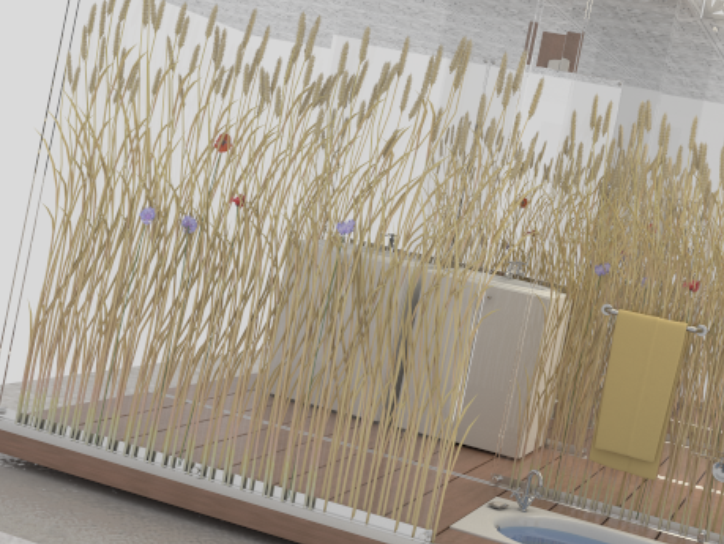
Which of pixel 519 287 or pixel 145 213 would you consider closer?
pixel 145 213

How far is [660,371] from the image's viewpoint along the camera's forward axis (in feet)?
18.7

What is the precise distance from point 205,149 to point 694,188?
6.71ft

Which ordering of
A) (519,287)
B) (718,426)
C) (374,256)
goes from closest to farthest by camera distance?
1. (374,256)
2. (718,426)
3. (519,287)

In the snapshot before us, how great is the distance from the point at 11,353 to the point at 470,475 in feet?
6.75

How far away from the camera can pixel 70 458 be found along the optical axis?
5.30 metres

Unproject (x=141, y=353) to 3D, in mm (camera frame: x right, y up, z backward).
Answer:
(-812, -300, -5178)

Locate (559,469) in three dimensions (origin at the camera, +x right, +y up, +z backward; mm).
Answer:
(829, -827, -5924)

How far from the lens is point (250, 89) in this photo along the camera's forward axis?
5.03 m

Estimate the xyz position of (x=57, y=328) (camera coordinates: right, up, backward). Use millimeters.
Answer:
(-1146, -212, -5295)

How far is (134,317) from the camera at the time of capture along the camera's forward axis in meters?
5.19

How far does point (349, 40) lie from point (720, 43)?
1715 millimetres

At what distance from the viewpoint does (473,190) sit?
15.6 ft

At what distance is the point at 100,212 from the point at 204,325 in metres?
0.60

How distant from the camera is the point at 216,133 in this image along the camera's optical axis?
5.08 metres

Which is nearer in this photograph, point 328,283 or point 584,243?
point 328,283

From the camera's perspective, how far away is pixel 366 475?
4888 mm

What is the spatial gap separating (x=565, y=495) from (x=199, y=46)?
2426 mm

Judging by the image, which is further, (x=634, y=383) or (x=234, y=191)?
(x=634, y=383)

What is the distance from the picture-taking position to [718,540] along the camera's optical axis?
5710 mm

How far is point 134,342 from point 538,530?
1754mm

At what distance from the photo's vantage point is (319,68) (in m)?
4.94

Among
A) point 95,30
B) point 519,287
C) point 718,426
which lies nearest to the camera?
point 95,30
